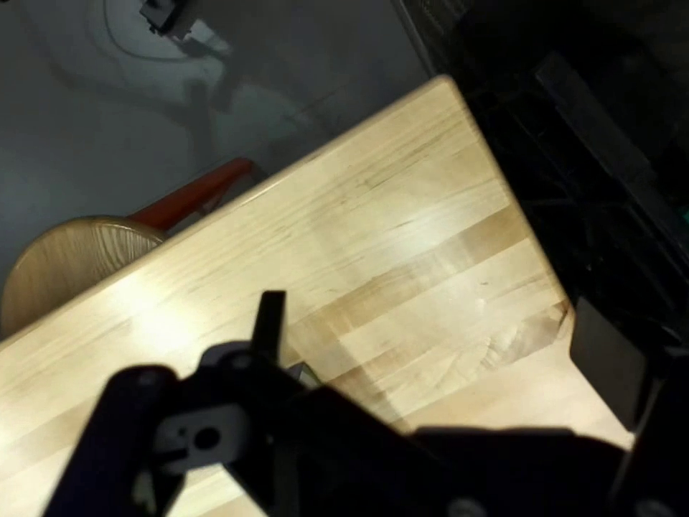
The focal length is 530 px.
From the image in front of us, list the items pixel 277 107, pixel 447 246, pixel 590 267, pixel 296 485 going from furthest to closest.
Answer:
pixel 277 107 > pixel 590 267 > pixel 447 246 > pixel 296 485

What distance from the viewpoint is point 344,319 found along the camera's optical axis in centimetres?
38.3

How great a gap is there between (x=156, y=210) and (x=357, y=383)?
22.46 inches

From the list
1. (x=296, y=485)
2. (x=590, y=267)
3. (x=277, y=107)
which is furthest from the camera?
(x=277, y=107)

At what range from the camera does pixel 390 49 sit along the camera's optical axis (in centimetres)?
129.9

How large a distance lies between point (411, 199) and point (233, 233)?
12.6cm

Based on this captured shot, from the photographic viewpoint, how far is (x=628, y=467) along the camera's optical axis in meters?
0.078

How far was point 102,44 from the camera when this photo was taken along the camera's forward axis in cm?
133.6

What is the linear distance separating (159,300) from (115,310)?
0.036 metres

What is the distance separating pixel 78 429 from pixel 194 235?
0.631 feet

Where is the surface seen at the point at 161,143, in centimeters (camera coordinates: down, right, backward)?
(-30.7, -48.6, -139.6)

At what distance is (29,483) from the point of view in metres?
0.436

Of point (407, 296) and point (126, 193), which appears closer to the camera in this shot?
point (407, 296)

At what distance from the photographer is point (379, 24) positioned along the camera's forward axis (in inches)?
50.64

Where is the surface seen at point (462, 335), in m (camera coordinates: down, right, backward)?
(0.056, 0.085, -0.380)

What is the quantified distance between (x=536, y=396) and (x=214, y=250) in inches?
10.14

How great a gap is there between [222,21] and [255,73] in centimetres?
14.4

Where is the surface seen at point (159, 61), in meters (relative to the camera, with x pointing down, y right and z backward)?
(-0.504, -0.472, -1.341)

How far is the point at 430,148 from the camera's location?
0.349m

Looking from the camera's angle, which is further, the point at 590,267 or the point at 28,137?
the point at 28,137

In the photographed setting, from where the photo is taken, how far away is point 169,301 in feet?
1.266

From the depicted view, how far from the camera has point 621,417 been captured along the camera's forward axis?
136 mm

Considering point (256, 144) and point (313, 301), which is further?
point (256, 144)
